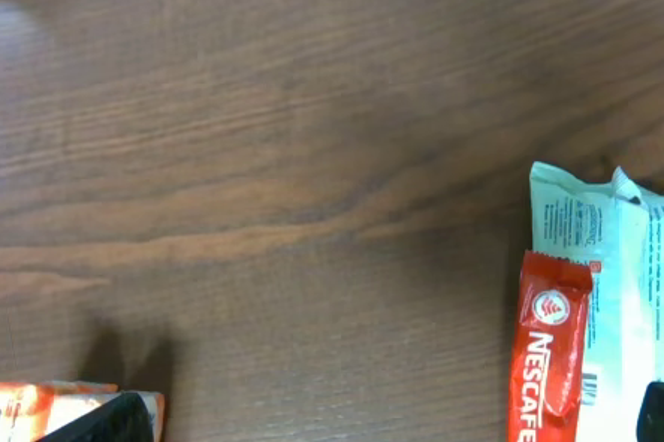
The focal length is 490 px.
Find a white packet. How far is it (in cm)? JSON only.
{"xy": [645, 311], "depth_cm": 20.5}
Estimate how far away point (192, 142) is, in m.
0.279
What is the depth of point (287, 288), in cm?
25.2
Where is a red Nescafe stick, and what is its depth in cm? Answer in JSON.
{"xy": [542, 391], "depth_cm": 19.9}
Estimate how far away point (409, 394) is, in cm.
23.2
